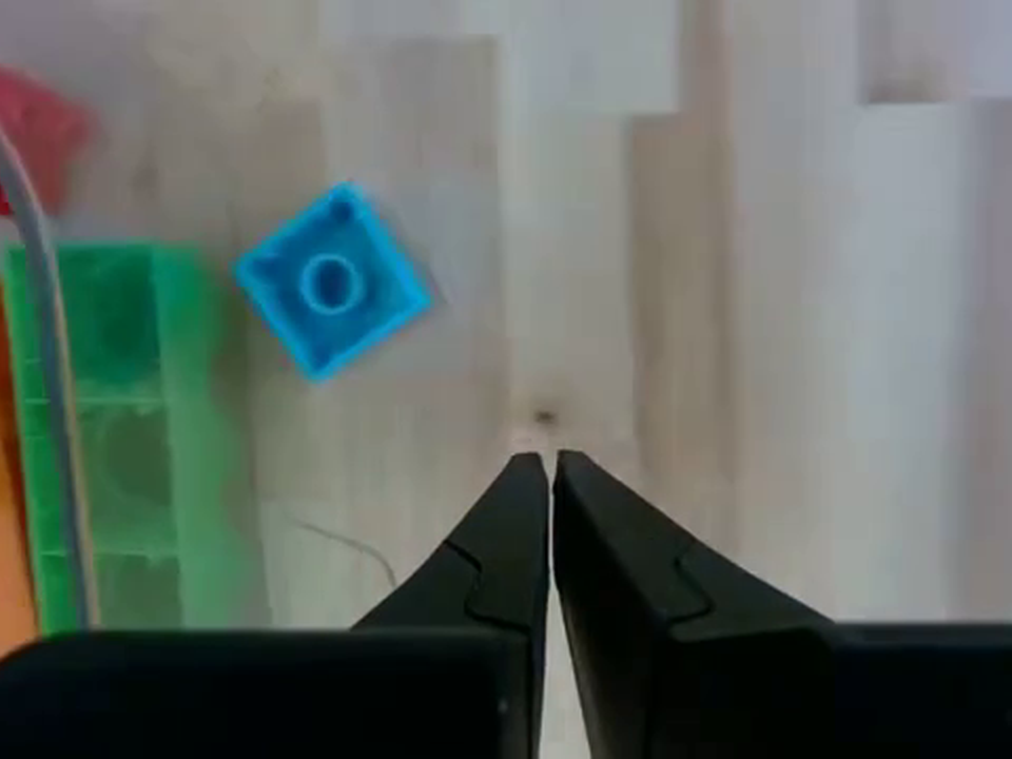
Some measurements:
Tell me how wide the small blue brick is.
(A) 4.8 cm
(B) 6.9 cm
(C) 3.3 cm
(D) 9.8 cm
C
